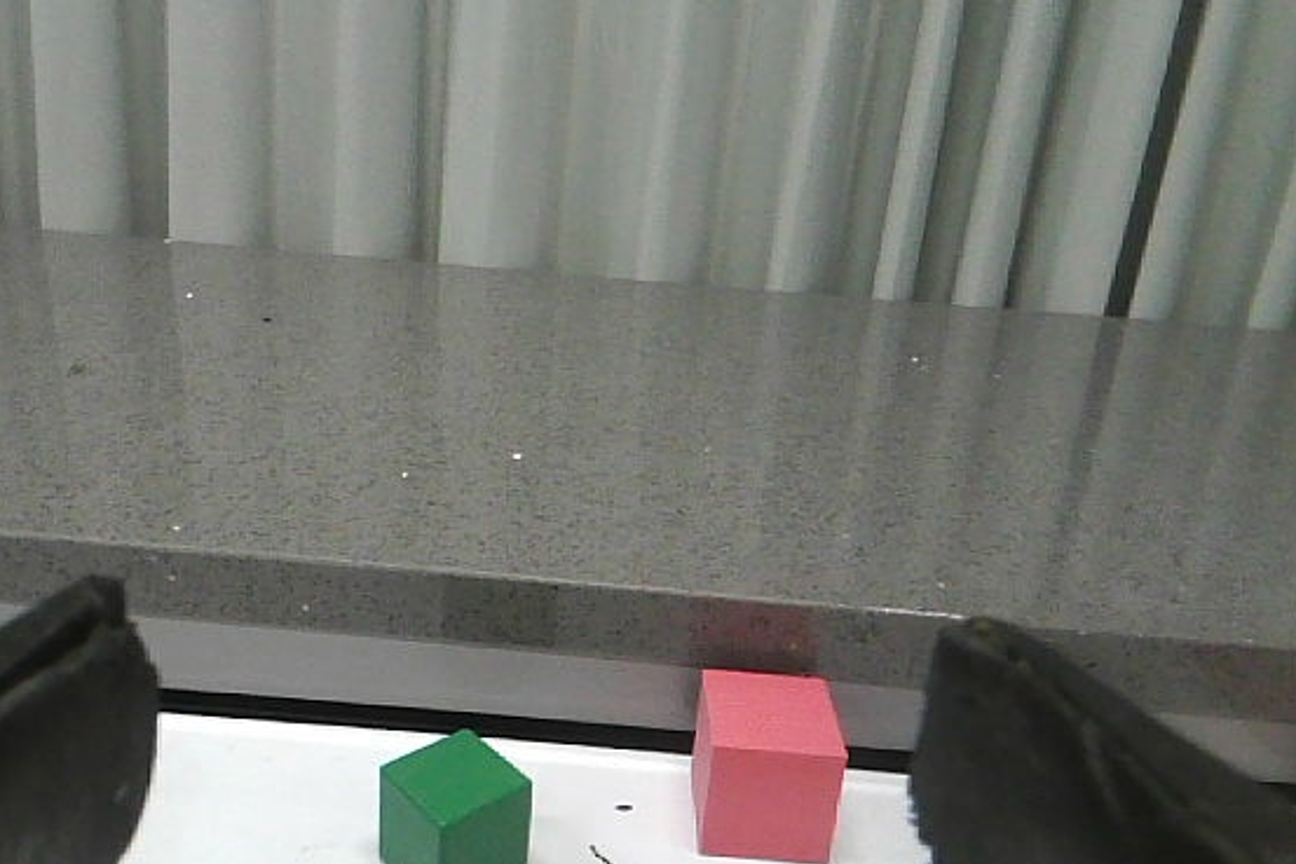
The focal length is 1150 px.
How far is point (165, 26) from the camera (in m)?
1.15
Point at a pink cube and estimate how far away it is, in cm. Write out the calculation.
Location: (769, 743)
Opposite edges: (761, 856), (775, 676)
Size in the image = √((775 − 761)² + (856 − 676)²) = 181 px
Actual size ≈ 8.1 cm
Distance from the camera = focal length × actual size / size in the image = 1150 × 8.1 / 181 = 51.5 cm
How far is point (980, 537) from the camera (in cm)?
64.9
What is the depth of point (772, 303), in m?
1.13
